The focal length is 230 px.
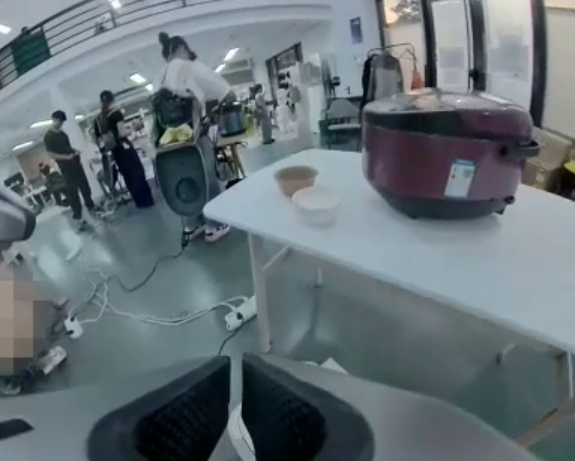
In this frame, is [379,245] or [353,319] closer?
[379,245]

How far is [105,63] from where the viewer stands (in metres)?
2.68

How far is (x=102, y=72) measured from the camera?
2.90 metres

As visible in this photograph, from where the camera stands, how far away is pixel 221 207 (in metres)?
0.58

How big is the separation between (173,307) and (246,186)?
0.98 meters

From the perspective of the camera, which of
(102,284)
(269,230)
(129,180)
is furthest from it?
(129,180)

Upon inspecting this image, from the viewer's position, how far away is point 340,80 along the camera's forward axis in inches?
145.63

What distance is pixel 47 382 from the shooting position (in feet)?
2.28

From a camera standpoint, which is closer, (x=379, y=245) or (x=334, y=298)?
(x=379, y=245)

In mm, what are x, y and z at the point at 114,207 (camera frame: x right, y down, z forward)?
(-2547, -375, 2782)

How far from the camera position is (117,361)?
0.89 meters

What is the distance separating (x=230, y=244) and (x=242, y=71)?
15.372 feet

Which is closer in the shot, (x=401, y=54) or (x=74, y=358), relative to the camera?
(x=74, y=358)

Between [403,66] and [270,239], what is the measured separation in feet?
13.22

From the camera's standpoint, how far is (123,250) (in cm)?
180.6

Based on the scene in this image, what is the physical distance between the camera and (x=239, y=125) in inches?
68.67

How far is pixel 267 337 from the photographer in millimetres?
931

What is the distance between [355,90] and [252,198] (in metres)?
4.37

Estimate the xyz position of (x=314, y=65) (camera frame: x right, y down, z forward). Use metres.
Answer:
(0.659, -3.313, 4.140)

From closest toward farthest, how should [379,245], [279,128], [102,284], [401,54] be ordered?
[379,245] < [102,284] < [401,54] < [279,128]

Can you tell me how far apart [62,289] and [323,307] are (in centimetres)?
218.0

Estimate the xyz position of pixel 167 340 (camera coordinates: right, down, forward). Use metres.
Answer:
(-0.628, 0.595, 1.027)

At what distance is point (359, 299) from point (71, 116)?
16.238 ft
